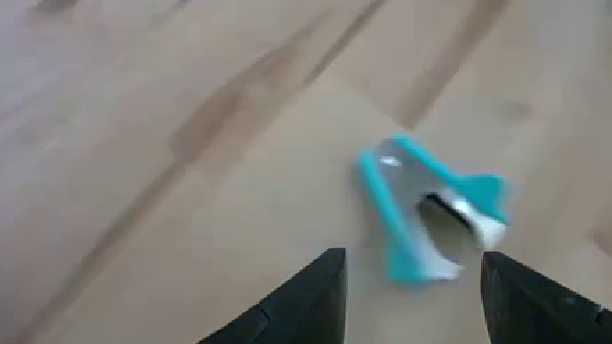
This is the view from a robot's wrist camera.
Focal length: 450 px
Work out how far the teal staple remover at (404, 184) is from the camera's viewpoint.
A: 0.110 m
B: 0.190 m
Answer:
B
